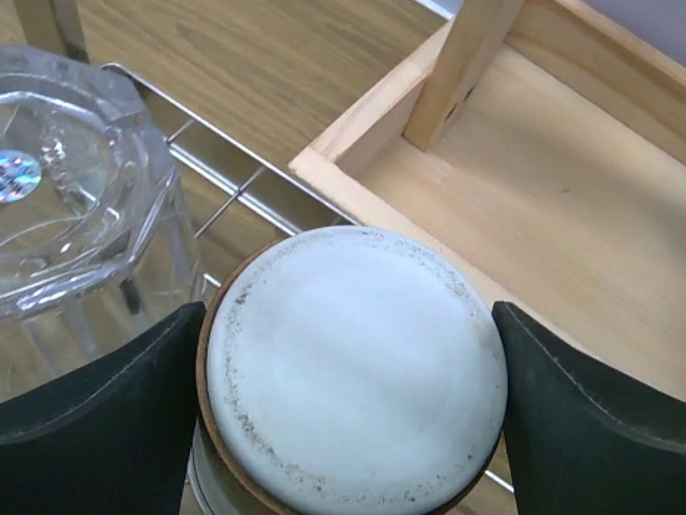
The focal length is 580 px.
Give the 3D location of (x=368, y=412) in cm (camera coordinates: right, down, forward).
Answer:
(0.5, 3.0, 11.3)

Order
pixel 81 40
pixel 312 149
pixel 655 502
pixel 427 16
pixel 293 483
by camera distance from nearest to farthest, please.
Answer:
pixel 655 502 < pixel 293 483 < pixel 81 40 < pixel 312 149 < pixel 427 16

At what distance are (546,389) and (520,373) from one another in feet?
0.059

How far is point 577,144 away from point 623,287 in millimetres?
99

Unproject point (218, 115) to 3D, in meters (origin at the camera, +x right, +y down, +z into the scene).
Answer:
(-0.067, -0.077, 0.314)

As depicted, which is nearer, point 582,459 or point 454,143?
point 582,459

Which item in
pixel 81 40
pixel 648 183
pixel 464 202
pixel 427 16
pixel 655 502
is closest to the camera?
pixel 655 502

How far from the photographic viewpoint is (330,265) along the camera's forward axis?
126mm

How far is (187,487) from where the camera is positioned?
0.723 feet

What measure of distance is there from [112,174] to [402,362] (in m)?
0.072

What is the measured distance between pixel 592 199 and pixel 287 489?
288 mm

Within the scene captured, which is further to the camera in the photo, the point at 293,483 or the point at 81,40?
the point at 81,40

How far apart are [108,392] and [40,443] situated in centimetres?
1.9

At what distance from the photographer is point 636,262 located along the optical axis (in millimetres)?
318

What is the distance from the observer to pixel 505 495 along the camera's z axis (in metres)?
0.246

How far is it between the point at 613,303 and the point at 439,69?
0.504 ft

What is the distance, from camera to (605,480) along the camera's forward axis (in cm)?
7.4

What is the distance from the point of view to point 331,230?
132 mm

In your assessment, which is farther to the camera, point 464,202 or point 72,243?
point 464,202

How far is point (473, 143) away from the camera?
1.103 feet

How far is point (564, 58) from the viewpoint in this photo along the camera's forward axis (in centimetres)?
36.8

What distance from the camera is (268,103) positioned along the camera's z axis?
1.071 ft

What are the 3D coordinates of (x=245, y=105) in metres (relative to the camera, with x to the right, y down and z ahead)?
(-0.054, -0.085, 0.322)
